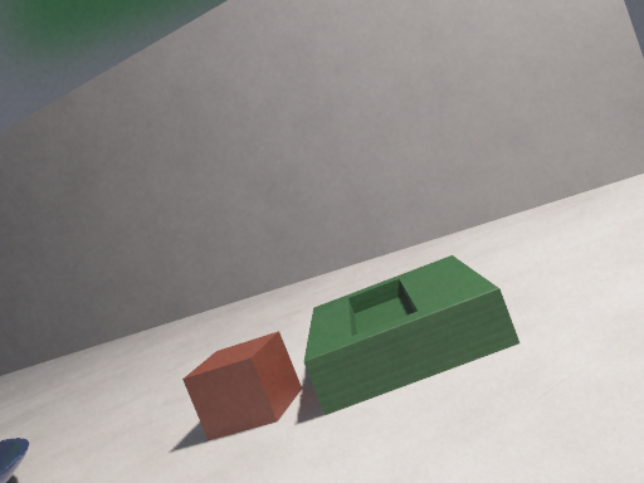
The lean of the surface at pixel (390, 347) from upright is 0°.
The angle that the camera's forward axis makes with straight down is 85°.
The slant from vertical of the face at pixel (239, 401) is 0°.
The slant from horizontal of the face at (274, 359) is 90°.
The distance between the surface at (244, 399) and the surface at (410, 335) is 0.08 meters.
